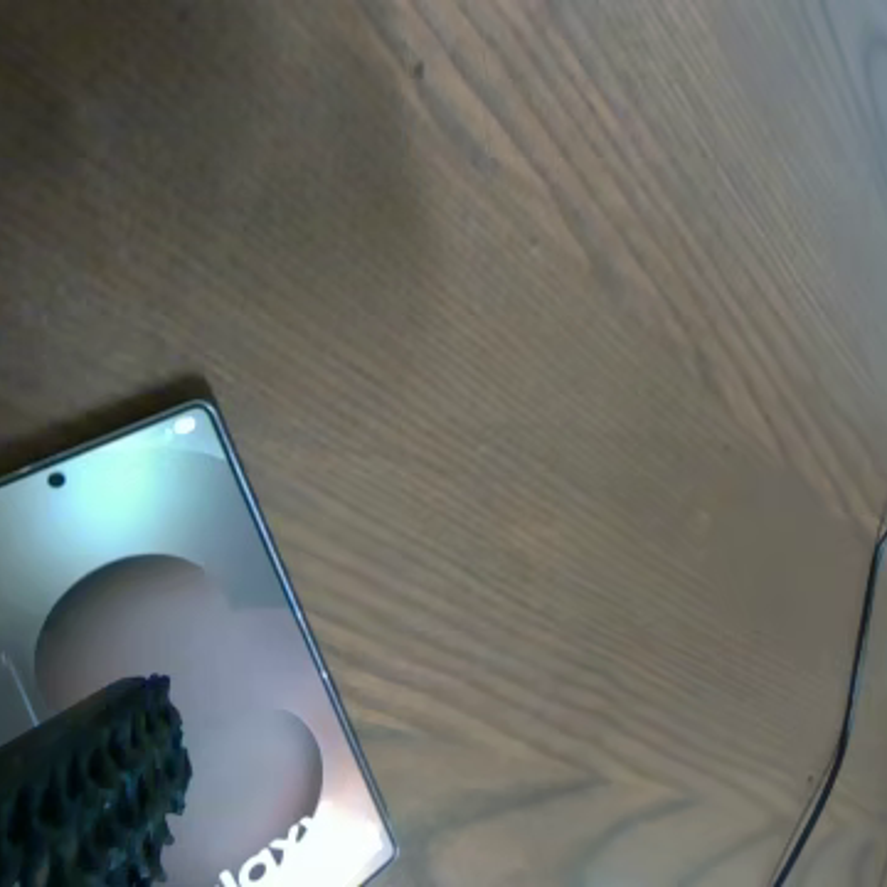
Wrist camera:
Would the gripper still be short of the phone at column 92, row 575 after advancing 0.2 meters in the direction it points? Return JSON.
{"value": false}

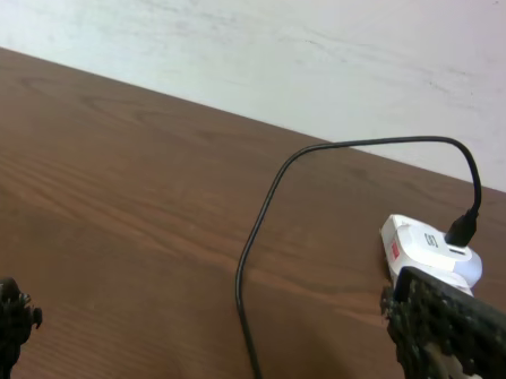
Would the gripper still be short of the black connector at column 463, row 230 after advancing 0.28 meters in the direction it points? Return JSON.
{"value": false}

